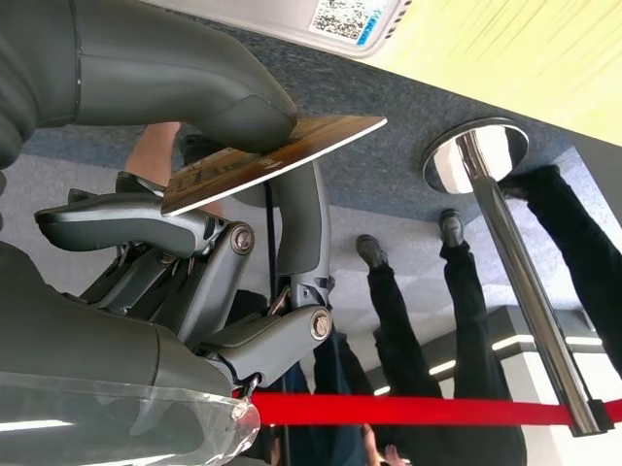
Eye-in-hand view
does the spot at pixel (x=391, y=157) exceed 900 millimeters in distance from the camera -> Yes.
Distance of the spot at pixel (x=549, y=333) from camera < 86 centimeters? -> No.
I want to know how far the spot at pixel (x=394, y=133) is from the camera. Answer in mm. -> 1421 millimeters.
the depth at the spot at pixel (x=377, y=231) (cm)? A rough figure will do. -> 196 centimeters.
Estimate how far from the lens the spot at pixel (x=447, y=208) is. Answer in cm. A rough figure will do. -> 186 centimeters.
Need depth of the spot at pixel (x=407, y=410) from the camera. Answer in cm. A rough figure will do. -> 81 centimeters.
